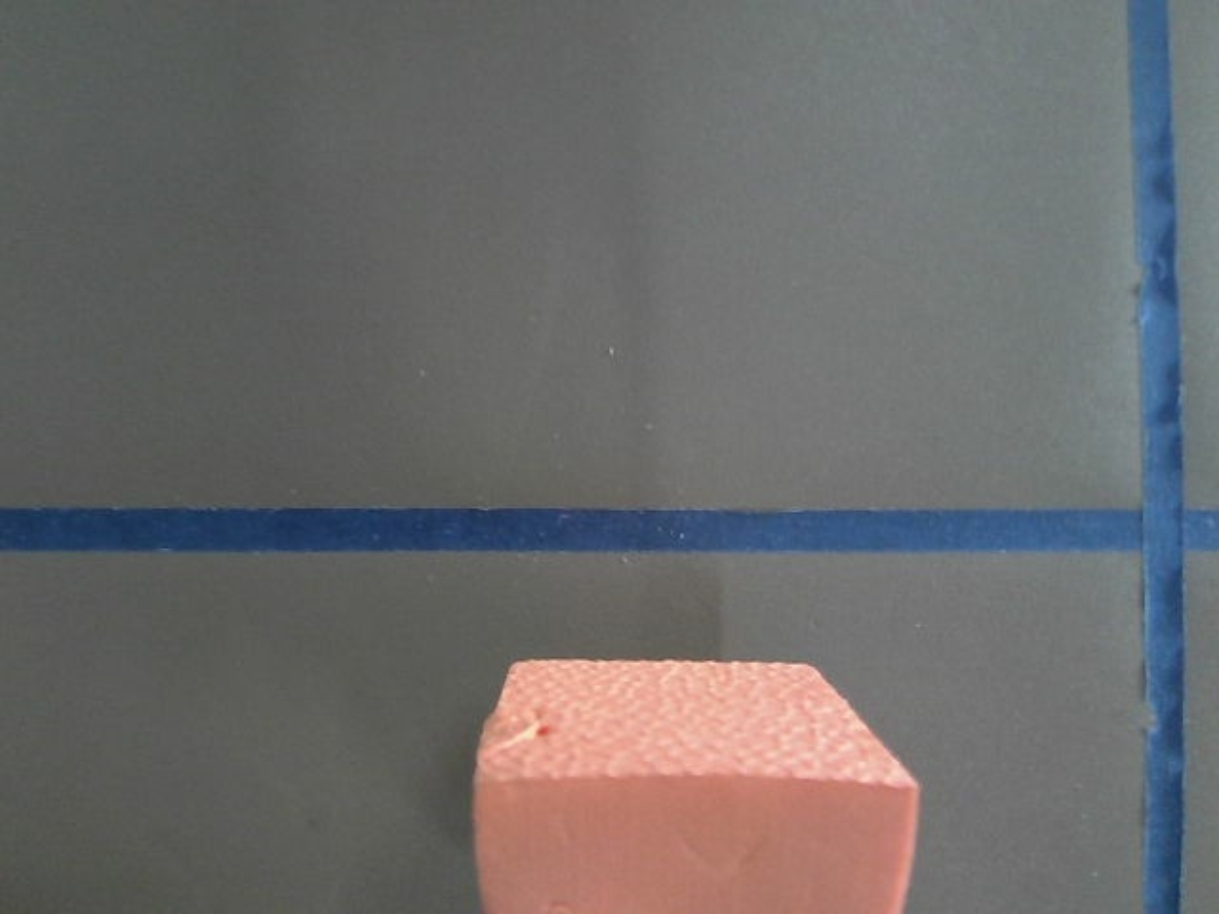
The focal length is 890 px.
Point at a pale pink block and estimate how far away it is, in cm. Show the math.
Pixel: (675, 785)
Edges: (475, 787), (917, 787)
Size in pixels = 917 - 475 = 442 px
Actual size ≈ 6.1 cm
Depth = focal length * actual size / size in pixels = 890 * 6.1 / 442 = 12.3 cm
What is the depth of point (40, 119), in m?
0.204
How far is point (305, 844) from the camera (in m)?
0.203
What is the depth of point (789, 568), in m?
0.208
